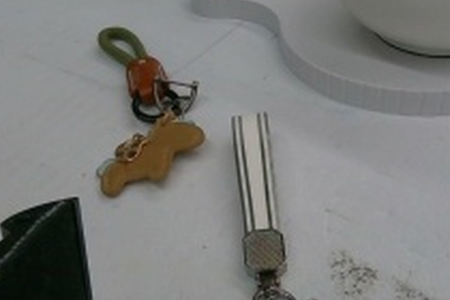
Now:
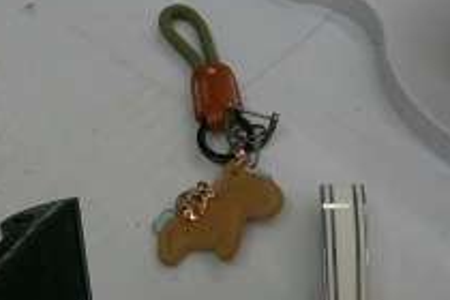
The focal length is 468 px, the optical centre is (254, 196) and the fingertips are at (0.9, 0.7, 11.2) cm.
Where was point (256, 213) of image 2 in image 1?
[182, 147]
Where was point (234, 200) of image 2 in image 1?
[164, 141]
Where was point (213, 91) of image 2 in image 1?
[143, 74]
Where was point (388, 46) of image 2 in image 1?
[284, 29]
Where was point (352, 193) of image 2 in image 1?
[257, 119]
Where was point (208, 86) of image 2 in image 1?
[139, 71]
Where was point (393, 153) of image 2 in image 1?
[294, 100]
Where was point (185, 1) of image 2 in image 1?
[118, 24]
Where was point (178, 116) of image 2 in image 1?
[117, 100]
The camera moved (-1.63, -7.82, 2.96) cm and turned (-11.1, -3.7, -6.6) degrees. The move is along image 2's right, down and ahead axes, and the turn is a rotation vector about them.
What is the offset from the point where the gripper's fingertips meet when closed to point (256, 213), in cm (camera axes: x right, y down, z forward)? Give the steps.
In image 1: (182, 147)
Lens distortion: small
Without the rotation = (182, 147) rotated by (11.1, 3.7, 6.6) degrees = (222, 47)
Disparity in y = 47 - 213 = -166 px
Pixels from centre = 47 - 196 = -149 px
Depth = (focal length * move down - pixels from centre * move ahead) / disparity = (468 * (-7.82) - (-149) * 2.96) / (-166) = (-3659.76 - (-441.04)) / (-166) = -3218.72 / (-166) = 19.4 cm
Right of the camera = (x - centre x) * depth / focal length = (256 - 254) * 19.4 / 468 = 0.1 cm
Down from the camera = (y - centre y) * depth / focal length = (213 - 196) * 19.4 / 468 = 0.7 cm
From the fingertips = (right, down, depth) - fingertips = (0.1, 0.7, 19.4) - (0.9, 0.7, 11.2) = (-0.8, 0.0, 8.2) cm
Between the fingers? no
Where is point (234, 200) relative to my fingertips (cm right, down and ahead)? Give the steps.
In image 1: (164, 141)
Lens distortion: small
Without the rotation = (164, 141) rotated by (11.1, 3.7, 6.6) degrees = (204, 38)
Disparity in y = 38 - 200 = -162 px
Pixels from centre = 38 - 196 = -158 px
Depth = (focal length * move down - pixels from centre * move ahead) / disparity = (468 * (-7.82) - (-158) * 2.96) / (-162) = (-3659.76 - (-467.68)) / (-162) = -3192.08 / (-162) = 19.7 cm
Right of the camera = (x - centre x) * depth / focal length = (234 - 254) * 19.7 / 468 = -0.8 cm
Down from the camera = (y - centre y) * depth / focal length = (200 - 196) * 19.7 / 468 = 0.2 cm
From the fingertips = (right, down, depth) - fingertips = (-0.8, 0.2, 19.7) - (0.9, 0.7, 11.2) = (-1.7, -0.5, 8.5) cm
Between the fingers? no
